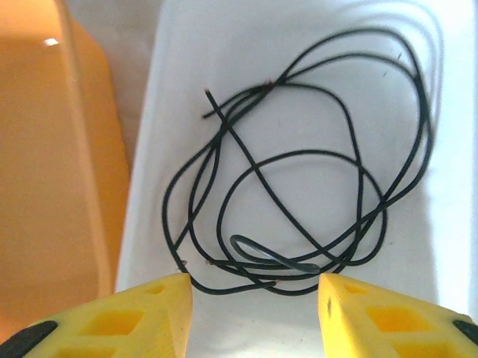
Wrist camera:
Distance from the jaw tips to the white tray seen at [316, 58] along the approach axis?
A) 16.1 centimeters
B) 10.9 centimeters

A

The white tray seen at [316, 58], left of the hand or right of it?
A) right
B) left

A

